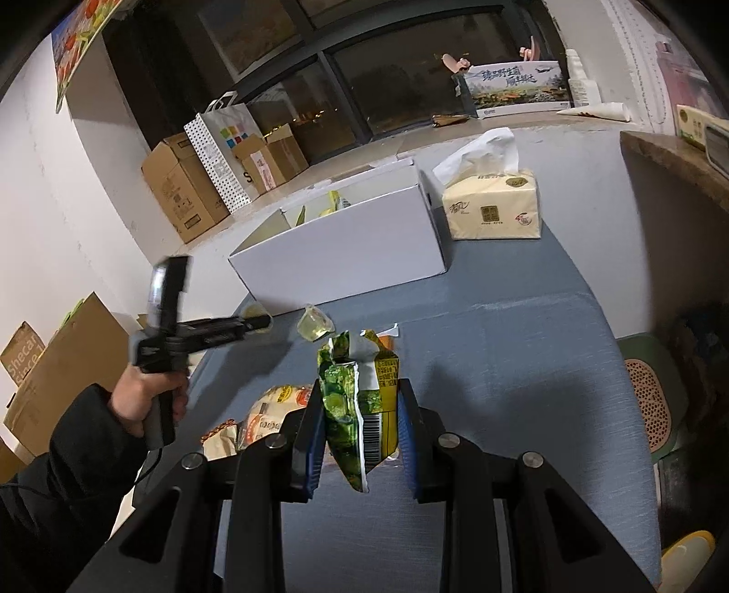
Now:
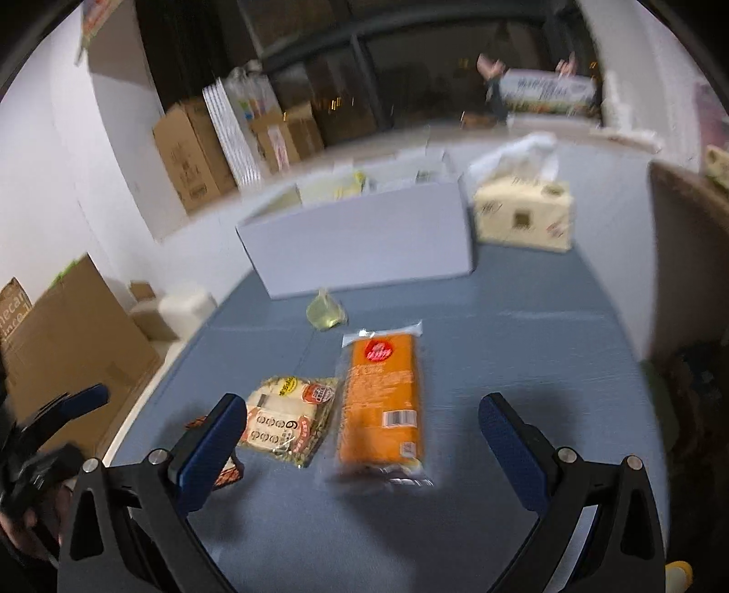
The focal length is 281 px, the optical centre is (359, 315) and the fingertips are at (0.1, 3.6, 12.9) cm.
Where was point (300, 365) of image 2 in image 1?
[295, 374]
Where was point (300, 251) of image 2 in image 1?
[287, 272]
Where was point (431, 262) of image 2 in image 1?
[406, 267]
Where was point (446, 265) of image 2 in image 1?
[422, 267]
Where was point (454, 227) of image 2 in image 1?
[423, 232]
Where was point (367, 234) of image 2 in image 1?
[344, 250]
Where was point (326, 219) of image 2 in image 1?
[305, 241]
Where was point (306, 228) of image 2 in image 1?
[289, 252]
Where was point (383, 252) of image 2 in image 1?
[361, 264]
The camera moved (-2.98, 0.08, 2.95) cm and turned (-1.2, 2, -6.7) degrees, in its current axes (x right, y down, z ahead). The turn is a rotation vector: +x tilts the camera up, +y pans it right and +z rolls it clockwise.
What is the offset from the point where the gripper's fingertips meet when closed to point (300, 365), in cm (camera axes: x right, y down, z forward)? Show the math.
Match in image 1: (295, 374)
Lens distortion: too large to triangulate
Estimated depth ≈ 27.7 cm
Right of the camera ≈ -5.9 cm
Down from the camera ≈ 5.1 cm
From the fingertips = (right, down, depth) - fingertips = (-5.9, 5.1, 27.7) - (0.1, 3.6, 12.9) = (-6.0, 1.5, 14.8) cm
Between the fingers? no
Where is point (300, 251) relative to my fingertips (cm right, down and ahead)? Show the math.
Match in image 1: (287, 272)
Lens distortion: small
With the camera's turn undone = (287, 272) rotated by (1.2, -2, 6.7) degrees = (282, 257)
Disparity in x = 282 - 300 = -18 px
Pixels from centre = 282 - 359 = -77 px
Depth = (focal length × move right - pixels from centre × move ahead) / disparity = (281 × (-2.98) - (-77) × 2.95) / (-18) = (-837.38 - (-227.15)) / (-18) = -610.23 / (-18) = 33.9 cm
Right of the camera ≈ -7.3 cm
Down from the camera ≈ -8.0 cm
From the fingertips = (right, down, depth) - fingertips = (-7.3, -8.0, 33.9) - (0.1, 3.6, 12.9) = (-7.4, -11.6, 21.0) cm
Between the fingers? no
